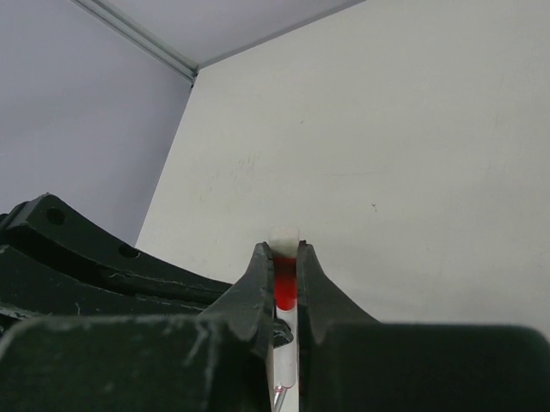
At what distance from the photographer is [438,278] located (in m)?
0.298

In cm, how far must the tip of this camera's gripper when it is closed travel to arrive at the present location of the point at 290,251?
1.6

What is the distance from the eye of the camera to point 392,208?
351mm

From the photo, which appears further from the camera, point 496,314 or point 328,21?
point 328,21

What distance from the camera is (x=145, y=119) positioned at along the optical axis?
0.807 meters

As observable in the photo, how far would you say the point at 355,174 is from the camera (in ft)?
1.305

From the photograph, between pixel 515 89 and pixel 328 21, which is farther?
pixel 328 21

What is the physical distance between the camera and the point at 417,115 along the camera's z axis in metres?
0.369

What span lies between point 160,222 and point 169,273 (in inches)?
20.41

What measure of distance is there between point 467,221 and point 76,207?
0.683 m

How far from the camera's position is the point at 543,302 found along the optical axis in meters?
0.244

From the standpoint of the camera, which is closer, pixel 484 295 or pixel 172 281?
pixel 172 281

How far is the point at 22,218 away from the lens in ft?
0.490

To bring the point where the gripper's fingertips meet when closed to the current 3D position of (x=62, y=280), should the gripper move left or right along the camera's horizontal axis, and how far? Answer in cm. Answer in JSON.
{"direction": "left", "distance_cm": 8.7}

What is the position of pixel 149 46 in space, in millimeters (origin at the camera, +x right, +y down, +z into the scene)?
(-261, -332, 783)

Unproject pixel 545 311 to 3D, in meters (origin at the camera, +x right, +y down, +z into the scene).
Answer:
(0.183, 0.071, 0.241)

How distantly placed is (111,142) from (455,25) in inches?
25.46

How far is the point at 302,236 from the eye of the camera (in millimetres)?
417

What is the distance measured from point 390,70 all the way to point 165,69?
573 mm

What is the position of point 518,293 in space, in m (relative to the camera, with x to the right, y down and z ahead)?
(0.174, 0.063, 0.255)

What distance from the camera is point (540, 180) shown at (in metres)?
0.271

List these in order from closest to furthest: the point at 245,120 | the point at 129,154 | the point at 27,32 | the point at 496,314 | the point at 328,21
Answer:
the point at 496,314 → the point at 328,21 → the point at 245,120 → the point at 27,32 → the point at 129,154

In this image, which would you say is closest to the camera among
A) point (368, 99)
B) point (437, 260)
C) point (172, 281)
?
point (172, 281)

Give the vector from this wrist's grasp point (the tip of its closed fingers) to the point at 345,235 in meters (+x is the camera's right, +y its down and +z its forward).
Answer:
(0.067, 0.011, 0.229)

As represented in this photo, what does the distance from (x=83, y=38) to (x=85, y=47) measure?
0.056 ft

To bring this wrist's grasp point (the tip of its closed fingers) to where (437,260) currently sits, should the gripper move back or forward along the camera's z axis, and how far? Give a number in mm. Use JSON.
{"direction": "forward", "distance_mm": 154}

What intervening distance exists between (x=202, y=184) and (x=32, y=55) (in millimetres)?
379
